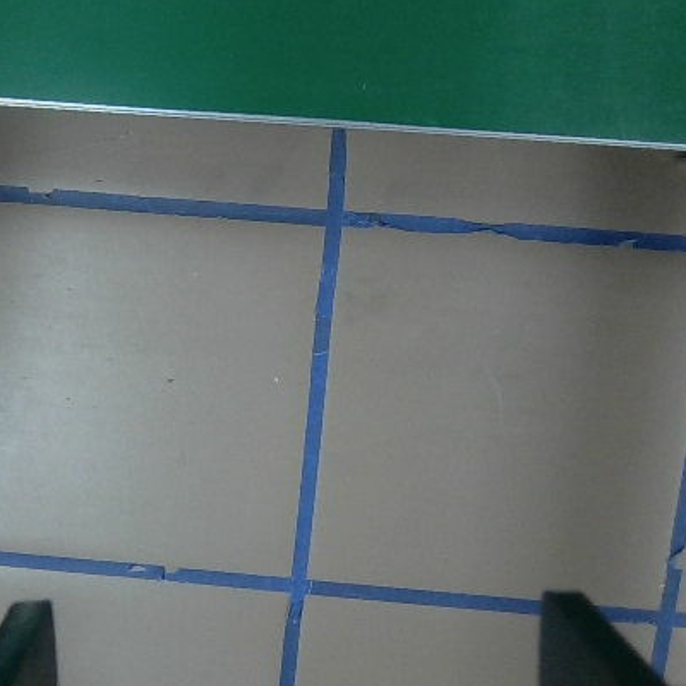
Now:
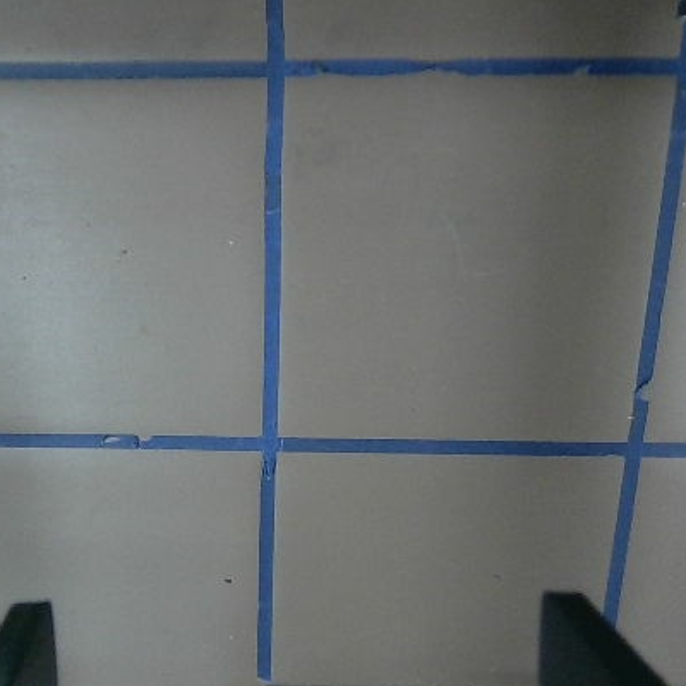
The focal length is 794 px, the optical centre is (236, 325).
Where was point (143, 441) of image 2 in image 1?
[169, 573]
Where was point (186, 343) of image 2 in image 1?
[222, 476]
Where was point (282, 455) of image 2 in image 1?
[309, 598]
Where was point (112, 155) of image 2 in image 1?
[168, 286]
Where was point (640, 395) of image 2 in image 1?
[673, 563]
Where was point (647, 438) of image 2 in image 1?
[679, 607]
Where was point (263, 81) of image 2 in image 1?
[321, 229]
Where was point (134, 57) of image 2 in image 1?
[199, 197]
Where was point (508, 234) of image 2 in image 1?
[549, 393]
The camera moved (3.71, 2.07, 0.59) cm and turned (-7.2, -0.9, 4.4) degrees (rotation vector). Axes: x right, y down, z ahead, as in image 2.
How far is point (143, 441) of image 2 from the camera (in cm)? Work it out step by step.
In image 1: (169, 573)
Lens distortion: small
Without the rotation = (169, 573) rotated by (7.2, 0.9, -4.4) degrees = (198, 471)
Shift in x = 198 - 143 = 55 px
Pixels from centre = 198 - 236 = -38 px
Depth = (focal length × move right - pixels from centre × move ahead) / shift = (794 × 3.71 - (-38) × 0.59) / 55 = (2945.74 - (-22.42)) / 55 = 2968.16 / 55 = 54.0 cm
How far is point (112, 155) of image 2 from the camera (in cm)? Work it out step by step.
In image 1: (168, 286)
Lens distortion: small
Without the rotation = (168, 286) rotated by (7.2, 0.9, -4.4) degrees = (173, 190)
Shift in x = 173 - 112 = 61 px
Pixels from centre = 173 - 236 = -63 px
Depth = (focal length × move right - pixels from centre × move ahead) / shift = (794 × 3.71 - (-63) × 0.59) / 61 = (2945.74 - (-37.17)) / 61 = 2982.91 / 61 = 48.9 cm
